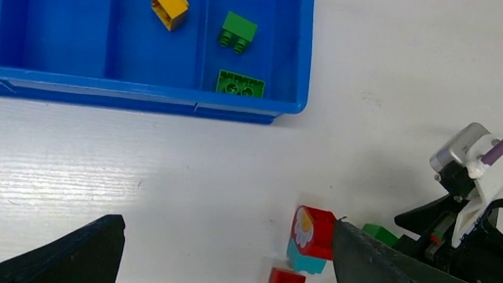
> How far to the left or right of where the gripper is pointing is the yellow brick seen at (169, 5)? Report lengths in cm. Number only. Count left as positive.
6.2
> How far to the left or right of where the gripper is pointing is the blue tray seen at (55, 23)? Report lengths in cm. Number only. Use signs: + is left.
17.3
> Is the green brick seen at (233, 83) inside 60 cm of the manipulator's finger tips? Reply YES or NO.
YES
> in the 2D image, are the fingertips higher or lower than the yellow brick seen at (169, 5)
lower
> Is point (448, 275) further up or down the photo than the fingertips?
down
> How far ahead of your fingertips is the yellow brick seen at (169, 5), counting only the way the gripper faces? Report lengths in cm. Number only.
27.3
